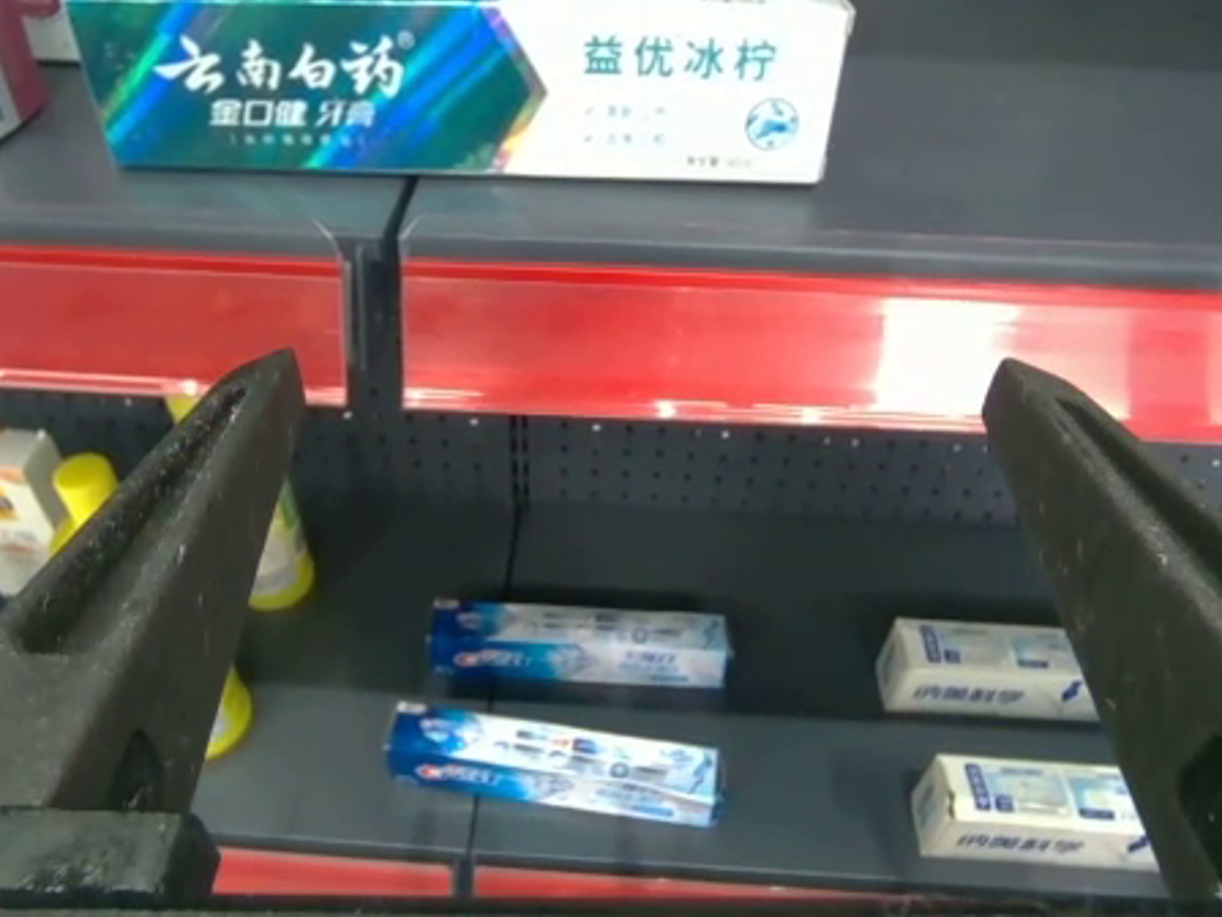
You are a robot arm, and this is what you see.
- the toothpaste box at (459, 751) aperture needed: 48mm
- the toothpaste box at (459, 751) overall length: 199mm
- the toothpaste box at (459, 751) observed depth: 525mm
